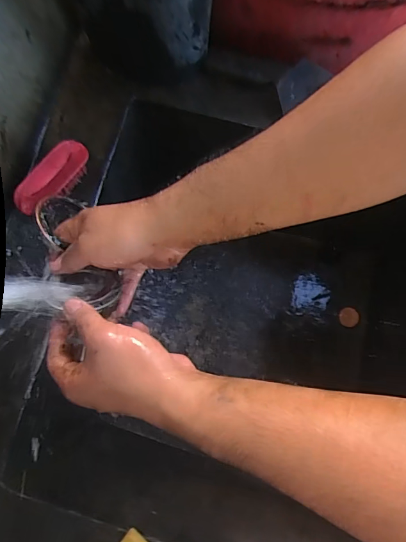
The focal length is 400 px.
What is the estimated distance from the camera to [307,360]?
100.5 centimetres

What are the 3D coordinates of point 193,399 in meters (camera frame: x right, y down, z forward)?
(-0.007, 0.089, 0.275)

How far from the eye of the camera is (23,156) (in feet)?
1.963

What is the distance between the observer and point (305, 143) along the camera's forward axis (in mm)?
263

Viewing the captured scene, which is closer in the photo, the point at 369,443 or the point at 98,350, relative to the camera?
the point at 369,443

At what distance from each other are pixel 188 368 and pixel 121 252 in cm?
10.9

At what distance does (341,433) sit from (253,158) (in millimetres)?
188

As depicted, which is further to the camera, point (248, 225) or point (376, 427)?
point (248, 225)

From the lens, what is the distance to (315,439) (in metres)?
0.235

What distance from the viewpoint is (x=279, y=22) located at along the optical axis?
0.587m

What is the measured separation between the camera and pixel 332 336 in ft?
3.325

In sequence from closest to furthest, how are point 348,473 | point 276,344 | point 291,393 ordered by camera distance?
point 348,473, point 291,393, point 276,344

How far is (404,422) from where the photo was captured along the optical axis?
233 millimetres

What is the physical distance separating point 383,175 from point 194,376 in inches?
7.58

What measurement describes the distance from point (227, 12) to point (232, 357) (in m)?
0.756

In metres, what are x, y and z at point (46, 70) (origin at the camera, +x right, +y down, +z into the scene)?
(-0.237, -0.303, 0.598)

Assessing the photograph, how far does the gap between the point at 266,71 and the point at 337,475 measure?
1.912 feet

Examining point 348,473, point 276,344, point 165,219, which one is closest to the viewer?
point 348,473

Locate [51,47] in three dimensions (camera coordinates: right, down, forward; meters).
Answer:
(-0.230, -0.339, 0.600)

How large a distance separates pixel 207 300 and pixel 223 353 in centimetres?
14.6

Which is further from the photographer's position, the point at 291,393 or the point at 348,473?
the point at 291,393

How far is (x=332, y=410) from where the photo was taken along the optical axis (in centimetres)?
24.8

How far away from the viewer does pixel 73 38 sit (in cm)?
65.9
